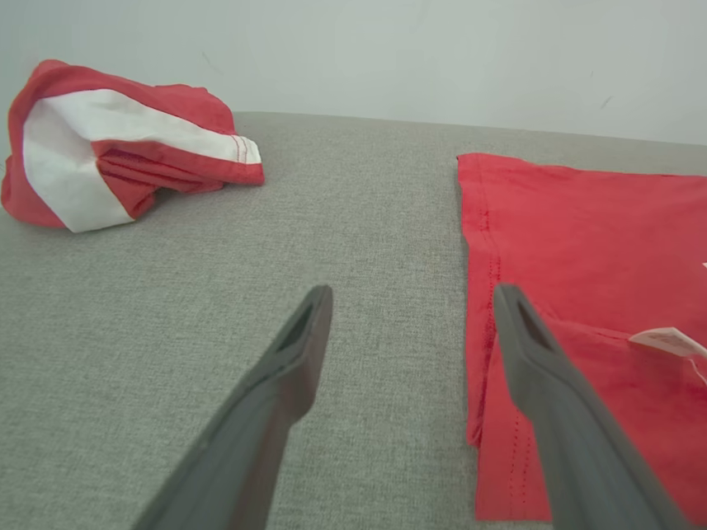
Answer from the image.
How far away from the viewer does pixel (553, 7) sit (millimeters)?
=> 495 millimeters
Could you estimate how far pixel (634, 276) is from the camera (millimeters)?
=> 209 millimeters
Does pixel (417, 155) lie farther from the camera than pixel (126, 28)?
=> no
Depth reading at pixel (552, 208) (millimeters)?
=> 258 millimeters
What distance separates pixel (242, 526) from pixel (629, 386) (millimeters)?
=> 166 millimeters
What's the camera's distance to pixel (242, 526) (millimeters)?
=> 61 millimeters
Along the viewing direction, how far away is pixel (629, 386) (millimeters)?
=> 155 millimeters
